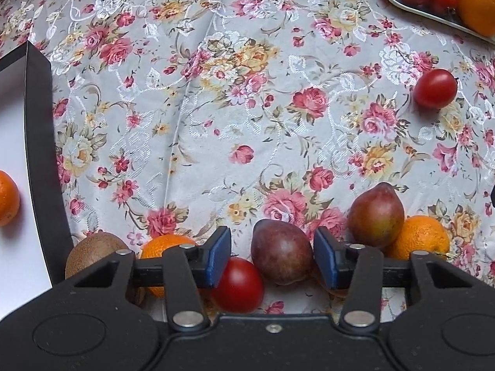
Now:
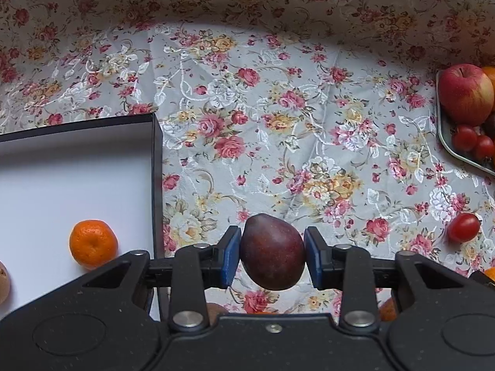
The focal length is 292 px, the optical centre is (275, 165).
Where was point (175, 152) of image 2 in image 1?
[64, 76]
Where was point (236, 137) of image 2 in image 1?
[122, 40]
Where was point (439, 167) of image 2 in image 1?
[387, 24]
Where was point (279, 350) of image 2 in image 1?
on the gripper
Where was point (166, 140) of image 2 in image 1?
[56, 68]
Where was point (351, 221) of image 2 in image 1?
[270, 97]
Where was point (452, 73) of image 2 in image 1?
out of view
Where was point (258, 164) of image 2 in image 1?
[147, 59]
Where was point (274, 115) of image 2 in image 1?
[164, 5]
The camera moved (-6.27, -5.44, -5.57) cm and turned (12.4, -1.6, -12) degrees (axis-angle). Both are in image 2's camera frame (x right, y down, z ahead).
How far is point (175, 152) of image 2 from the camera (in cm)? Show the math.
Match in image 1: (64, 76)
Lens distortion: too large to triangulate
Estimated depth ≈ 26.6 cm
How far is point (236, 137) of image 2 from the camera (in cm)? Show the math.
Match in image 1: (122, 40)
Lens distortion: too large to triangulate
Estimated depth ≈ 27.9 cm
